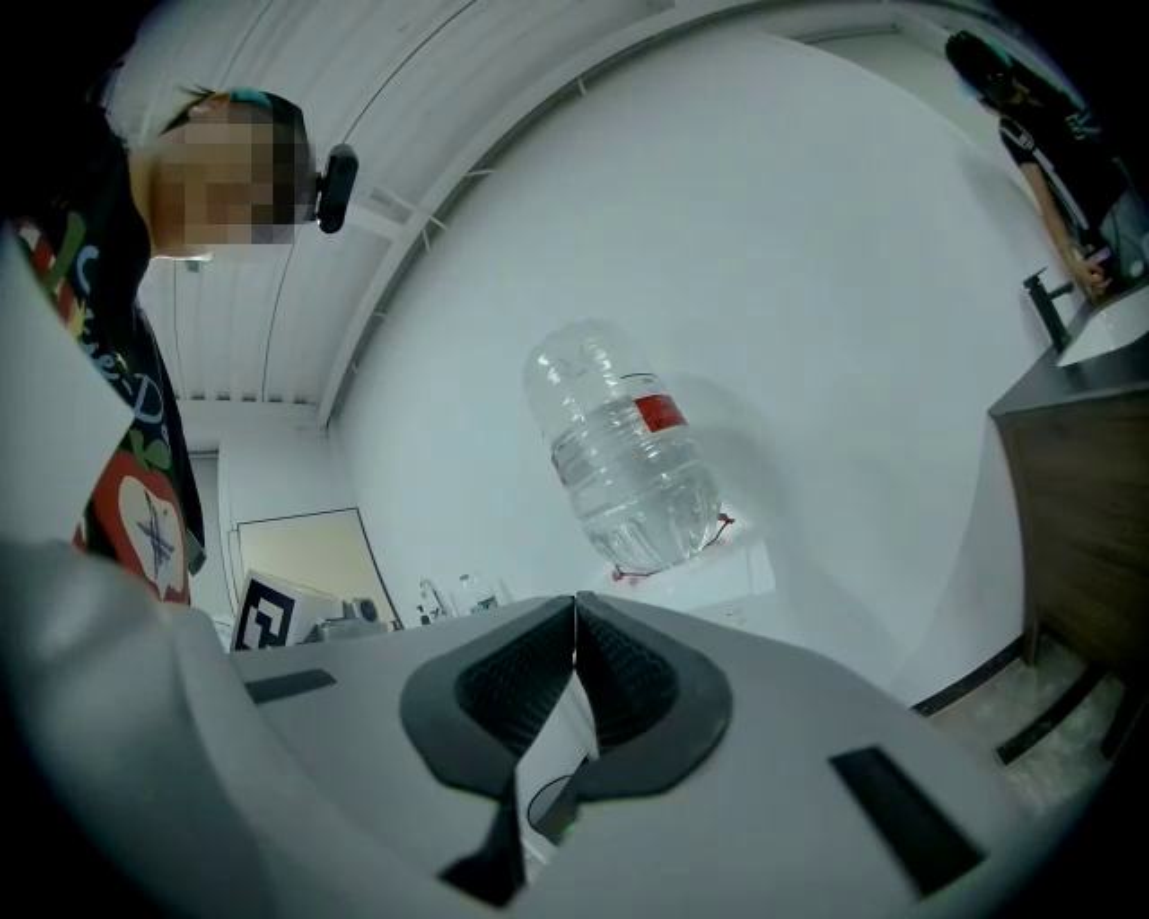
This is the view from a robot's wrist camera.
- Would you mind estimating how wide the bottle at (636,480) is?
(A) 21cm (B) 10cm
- A
